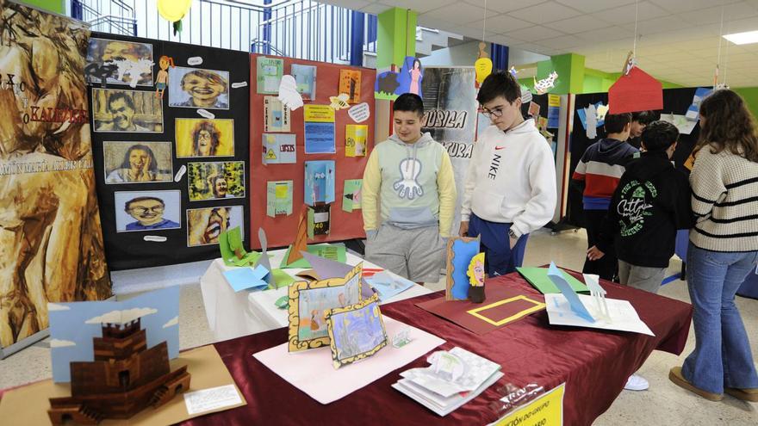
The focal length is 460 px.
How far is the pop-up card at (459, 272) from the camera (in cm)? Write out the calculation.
Endpoints: (464, 238), (458, 300)
Real span: about 19.6 cm
Apparent span = sqrt((464 - 458)^2 + (300 - 238)^2) = 62 px
Distance from the camera = focal length * real span / apparent span = 460 * 19.6 / 62 = 145.4 cm
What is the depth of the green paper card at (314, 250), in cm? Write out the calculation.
Endpoints: (283, 257), (346, 254)
Real span: about 26.6 cm
Apparent span = sqrt((346 - 283)^2 + (257 - 254)^2) = 63 px
Distance from the camera = focal length * real span / apparent span = 460 * 26.6 / 63 = 194.2 cm
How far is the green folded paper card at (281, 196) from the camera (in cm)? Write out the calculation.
Endpoints: (279, 180), (279, 215)
Real span: about 29.8 cm
Apparent span = 215 - 180 = 35 px
Distance from the camera = focal length * real span / apparent span = 460 * 29.8 / 35 = 391.7 cm
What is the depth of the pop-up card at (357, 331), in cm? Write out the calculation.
Endpoints: (329, 346), (384, 324)
Real span: about 14.0 cm
Apparent span = sqrt((384 - 329)^2 + (346 - 324)^2) = 59 px
Distance from the camera = focal length * real span / apparent span = 460 * 14.0 / 59 = 109.2 cm
